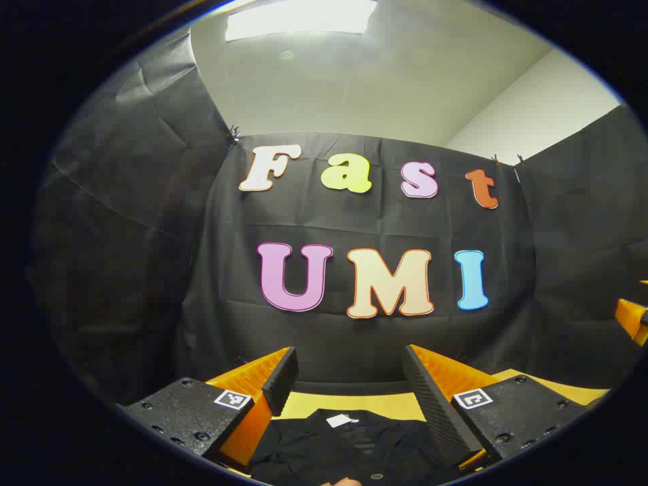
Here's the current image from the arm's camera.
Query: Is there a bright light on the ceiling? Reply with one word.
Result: Yes
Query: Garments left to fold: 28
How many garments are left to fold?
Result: There are 28 garments left to fold.
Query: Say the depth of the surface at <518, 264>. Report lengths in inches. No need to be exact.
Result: Roughly 27 inches.
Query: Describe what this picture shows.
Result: A wide-angle view shows a black and orange gripper over a dark garment on a table, with colorful letters spelling "Fast UMI" on a black backdrop behind it.
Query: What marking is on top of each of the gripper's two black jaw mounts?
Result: Each one has a small square black-and-white marker on it.
